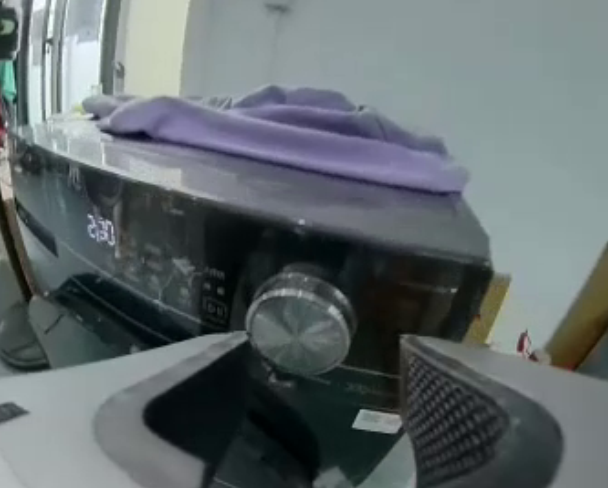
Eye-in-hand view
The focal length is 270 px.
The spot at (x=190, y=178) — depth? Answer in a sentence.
Relative to the camera, the spot at (x=190, y=178) sits at a depth of 185 millimeters.
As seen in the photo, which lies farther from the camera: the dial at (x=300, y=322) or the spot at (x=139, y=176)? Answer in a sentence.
Comparing how far the dial at (x=300, y=322) and the spot at (x=139, y=176) are from the camera, the farther is the spot at (x=139, y=176).
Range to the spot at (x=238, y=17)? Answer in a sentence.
In camera coordinates, the spot at (x=238, y=17) has a depth of 744 millimeters.
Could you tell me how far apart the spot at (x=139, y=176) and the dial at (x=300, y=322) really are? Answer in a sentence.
A string stretched from the spot at (x=139, y=176) to the dial at (x=300, y=322) would measure 146 millimeters.
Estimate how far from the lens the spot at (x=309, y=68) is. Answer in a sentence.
Looking through the camera, the spot at (x=309, y=68) is about 759 millimeters away.
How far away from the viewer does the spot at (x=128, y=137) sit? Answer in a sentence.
The spot at (x=128, y=137) lies at roughly 271 millimeters from the camera.
